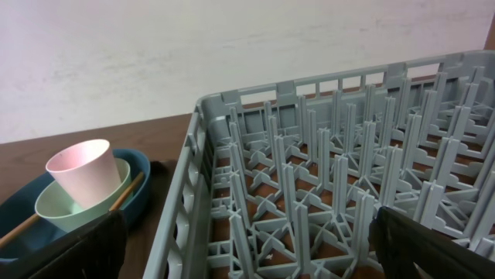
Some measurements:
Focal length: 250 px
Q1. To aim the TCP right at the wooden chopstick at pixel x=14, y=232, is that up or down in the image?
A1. Down

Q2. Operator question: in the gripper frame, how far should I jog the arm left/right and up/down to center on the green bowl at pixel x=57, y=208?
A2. Left 258 millimeters; down 157 millimeters

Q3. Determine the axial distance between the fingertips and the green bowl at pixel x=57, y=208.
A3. 195 millimeters

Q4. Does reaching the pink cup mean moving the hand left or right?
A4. Left

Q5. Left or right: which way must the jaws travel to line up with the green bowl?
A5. Left

